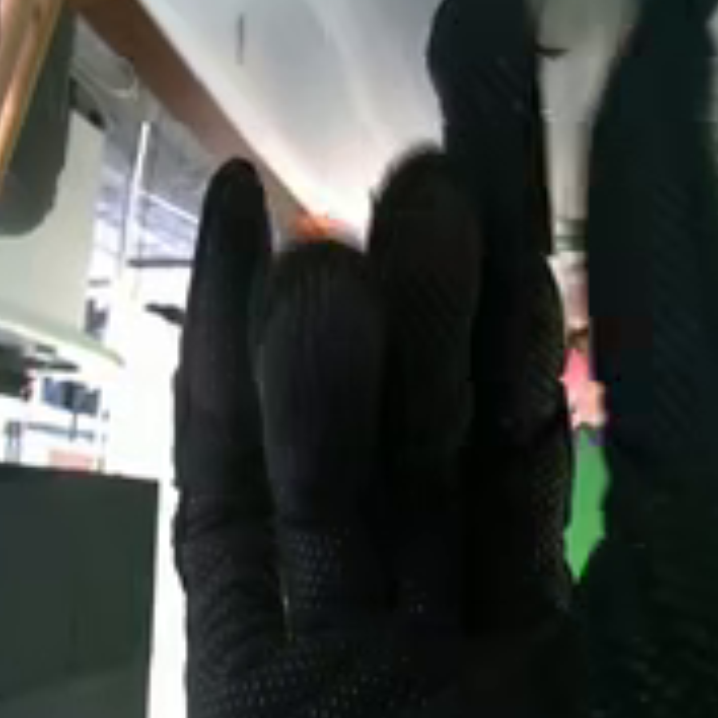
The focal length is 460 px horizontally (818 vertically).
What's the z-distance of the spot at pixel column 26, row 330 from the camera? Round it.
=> About 51 cm.
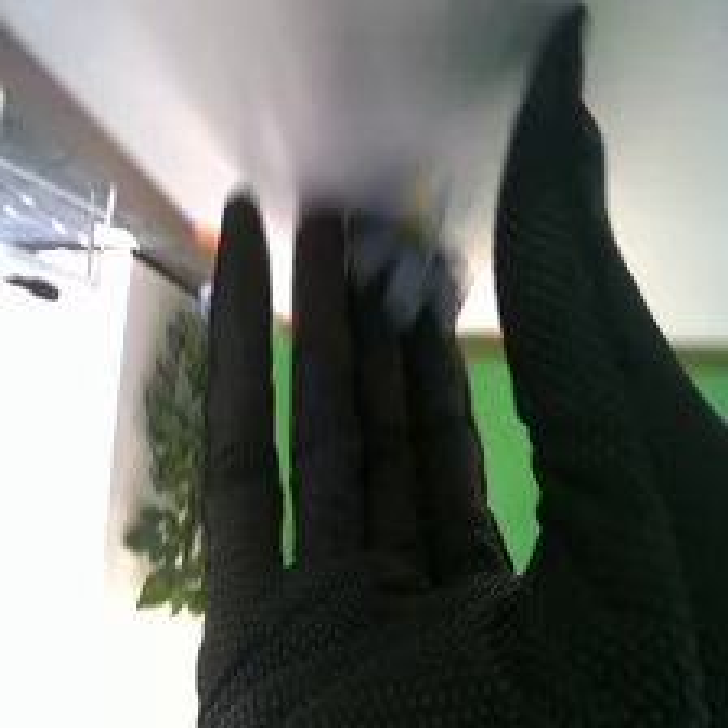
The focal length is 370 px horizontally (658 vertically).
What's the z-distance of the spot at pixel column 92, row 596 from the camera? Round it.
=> About 238 cm.
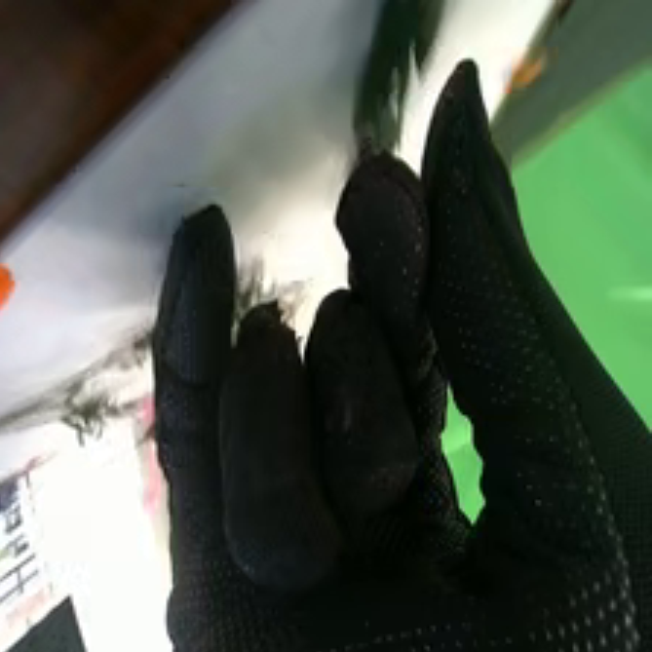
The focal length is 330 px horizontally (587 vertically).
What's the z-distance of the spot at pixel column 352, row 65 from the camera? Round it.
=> About 9 cm.
